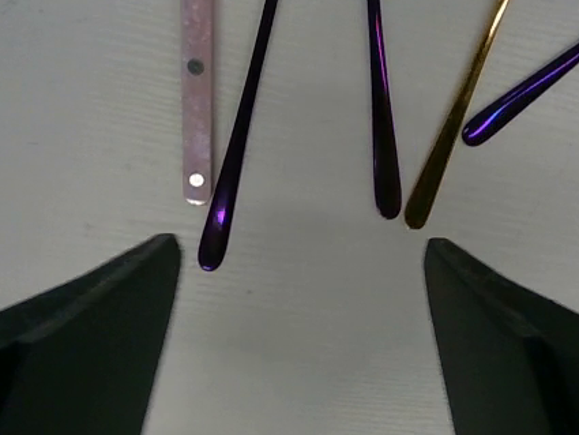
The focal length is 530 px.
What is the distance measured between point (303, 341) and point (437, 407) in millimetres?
77

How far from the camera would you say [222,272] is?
0.243 m

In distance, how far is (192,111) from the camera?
21.4 cm

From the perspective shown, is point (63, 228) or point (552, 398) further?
point (63, 228)

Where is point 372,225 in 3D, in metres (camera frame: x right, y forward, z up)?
(0.037, 0.234, -0.003)

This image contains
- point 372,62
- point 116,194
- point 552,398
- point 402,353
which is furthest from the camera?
point 402,353

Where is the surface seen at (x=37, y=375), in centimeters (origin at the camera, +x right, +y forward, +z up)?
(-3.7, 8.1, -2.3)

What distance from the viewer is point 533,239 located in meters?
0.234

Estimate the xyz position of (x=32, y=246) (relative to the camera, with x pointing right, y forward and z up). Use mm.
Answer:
(-113, 241, -12)

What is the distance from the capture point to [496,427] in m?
0.092

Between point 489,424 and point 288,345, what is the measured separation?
16.6cm

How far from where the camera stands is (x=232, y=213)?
233 millimetres

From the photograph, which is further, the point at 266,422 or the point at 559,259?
the point at 266,422

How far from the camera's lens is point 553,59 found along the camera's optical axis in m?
0.206

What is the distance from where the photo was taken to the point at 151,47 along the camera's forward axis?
8.25 inches

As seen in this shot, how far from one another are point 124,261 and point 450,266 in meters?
0.075

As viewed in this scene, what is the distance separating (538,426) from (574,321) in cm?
2.1

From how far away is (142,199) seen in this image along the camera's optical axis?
23.2 cm

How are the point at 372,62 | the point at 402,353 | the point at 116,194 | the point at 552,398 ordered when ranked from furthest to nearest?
the point at 402,353, the point at 116,194, the point at 372,62, the point at 552,398

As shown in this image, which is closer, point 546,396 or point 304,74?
point 546,396

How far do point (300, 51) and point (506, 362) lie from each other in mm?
155

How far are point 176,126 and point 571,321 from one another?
0.173m

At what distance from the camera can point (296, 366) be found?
260 mm
